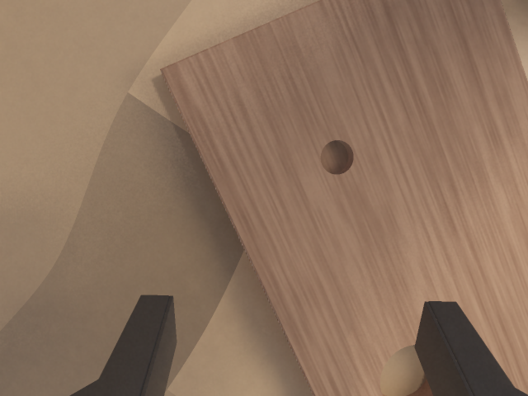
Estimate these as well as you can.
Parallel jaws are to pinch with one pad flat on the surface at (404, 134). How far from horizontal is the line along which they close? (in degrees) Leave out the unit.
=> 90
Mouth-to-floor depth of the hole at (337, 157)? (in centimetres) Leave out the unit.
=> 0.5
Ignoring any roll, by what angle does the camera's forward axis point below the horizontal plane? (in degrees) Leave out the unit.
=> 79
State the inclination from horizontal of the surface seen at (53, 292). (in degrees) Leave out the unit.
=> 0
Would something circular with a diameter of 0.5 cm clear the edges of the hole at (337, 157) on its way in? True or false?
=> True.
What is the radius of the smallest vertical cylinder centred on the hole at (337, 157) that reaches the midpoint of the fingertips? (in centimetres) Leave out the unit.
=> 4.6
